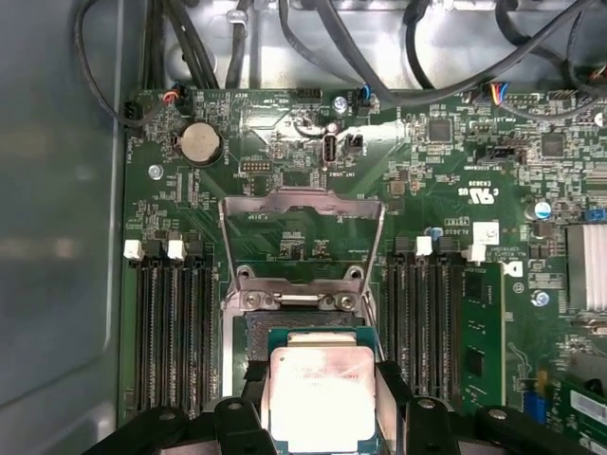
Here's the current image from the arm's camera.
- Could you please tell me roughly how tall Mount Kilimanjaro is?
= About 5,895 metres
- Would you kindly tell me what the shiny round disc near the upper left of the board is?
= It is a coin cell battery.
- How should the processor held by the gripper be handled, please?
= Please hold it only by its edges and avoid touching the contacts underneath.
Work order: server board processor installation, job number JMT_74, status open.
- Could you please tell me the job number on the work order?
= JMT_74
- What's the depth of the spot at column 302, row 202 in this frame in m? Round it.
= 0.19
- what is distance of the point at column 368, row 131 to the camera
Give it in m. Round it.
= 0.19
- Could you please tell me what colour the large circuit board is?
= Green
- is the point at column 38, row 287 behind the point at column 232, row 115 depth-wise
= Nope.
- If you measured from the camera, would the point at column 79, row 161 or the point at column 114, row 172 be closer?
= point at column 79, row 161
